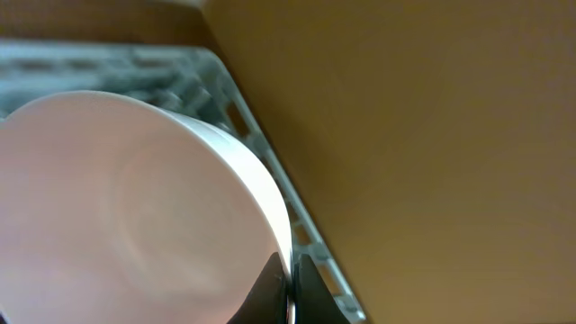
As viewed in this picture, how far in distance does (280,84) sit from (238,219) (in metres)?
0.39

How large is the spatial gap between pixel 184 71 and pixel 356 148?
274 millimetres

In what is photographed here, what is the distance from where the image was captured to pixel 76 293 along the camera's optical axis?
126mm

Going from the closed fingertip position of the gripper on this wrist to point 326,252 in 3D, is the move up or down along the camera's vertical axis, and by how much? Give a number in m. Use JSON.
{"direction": "down", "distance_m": 0.105}

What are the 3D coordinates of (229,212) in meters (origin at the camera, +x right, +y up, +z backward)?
(-0.025, -0.023, -0.127)

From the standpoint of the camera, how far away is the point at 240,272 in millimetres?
127

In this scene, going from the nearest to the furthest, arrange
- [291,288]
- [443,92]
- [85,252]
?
[291,288]
[85,252]
[443,92]

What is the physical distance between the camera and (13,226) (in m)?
0.11

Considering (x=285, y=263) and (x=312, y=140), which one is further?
(x=312, y=140)

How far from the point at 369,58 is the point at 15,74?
1.308ft

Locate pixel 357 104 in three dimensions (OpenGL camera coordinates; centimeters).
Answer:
(10.9, 8.5, -44.1)

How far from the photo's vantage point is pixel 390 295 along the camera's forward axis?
0.47 m

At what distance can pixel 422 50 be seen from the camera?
0.39 m

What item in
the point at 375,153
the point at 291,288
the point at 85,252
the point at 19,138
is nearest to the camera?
the point at 291,288

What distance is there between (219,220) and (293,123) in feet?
1.19

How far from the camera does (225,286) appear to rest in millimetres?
131

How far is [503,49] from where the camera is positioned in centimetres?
35.0

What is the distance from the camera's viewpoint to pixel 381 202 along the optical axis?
1.482 feet

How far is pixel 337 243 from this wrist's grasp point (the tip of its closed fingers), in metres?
0.41

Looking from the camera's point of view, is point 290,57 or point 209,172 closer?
point 209,172

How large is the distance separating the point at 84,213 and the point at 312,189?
0.38 metres

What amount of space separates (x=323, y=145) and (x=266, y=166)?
0.324 ft

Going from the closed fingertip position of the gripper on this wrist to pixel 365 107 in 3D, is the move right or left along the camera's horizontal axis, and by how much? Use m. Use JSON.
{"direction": "right", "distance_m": 0.121}

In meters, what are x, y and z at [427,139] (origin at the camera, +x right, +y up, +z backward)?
(0.199, 0.031, -0.408)

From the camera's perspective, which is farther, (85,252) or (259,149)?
(259,149)

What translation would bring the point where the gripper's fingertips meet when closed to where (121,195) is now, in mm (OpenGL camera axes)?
(-75, 19, -39)

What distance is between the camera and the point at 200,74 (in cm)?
41.6
